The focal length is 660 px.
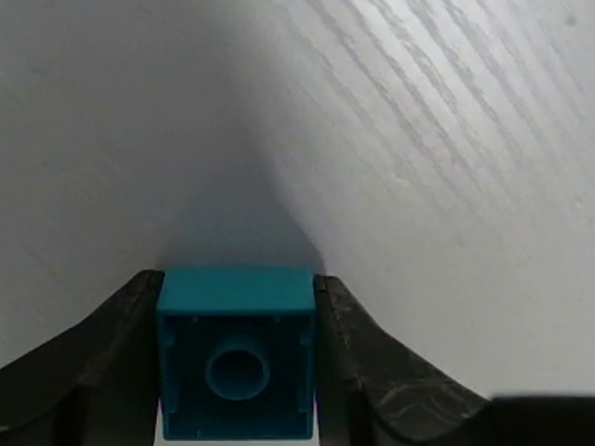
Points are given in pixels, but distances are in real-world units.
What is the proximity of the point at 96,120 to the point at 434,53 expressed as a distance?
7.0 cm

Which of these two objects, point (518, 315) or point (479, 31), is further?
point (518, 315)

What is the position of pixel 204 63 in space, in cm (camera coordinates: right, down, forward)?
(-1.9, -3.2, 13.1)

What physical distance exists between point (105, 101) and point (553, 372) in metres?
0.129

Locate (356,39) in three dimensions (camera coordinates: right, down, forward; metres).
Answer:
(0.012, -0.037, 0.132)

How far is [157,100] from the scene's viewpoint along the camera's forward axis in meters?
0.133

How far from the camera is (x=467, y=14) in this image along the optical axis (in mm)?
133

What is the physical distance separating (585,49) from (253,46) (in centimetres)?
6.9

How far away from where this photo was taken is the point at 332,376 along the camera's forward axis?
4.00 inches

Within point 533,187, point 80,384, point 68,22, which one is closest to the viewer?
point 80,384

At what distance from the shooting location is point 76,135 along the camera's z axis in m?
0.134

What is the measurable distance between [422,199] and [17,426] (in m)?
0.104

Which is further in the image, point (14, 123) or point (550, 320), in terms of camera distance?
point (550, 320)

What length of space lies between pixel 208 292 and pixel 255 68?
46mm

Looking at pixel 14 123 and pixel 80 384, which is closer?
pixel 80 384

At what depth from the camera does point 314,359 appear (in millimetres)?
136

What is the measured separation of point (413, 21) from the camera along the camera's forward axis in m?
0.132

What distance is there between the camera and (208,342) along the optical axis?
133 mm

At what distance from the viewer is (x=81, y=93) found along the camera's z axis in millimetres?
131

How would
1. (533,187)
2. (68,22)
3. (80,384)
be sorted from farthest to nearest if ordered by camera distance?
(533,187) → (68,22) → (80,384)

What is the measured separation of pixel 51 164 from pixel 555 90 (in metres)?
0.107

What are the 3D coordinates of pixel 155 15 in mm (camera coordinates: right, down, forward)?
(-27, -40, 126)

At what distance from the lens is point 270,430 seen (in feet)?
0.457
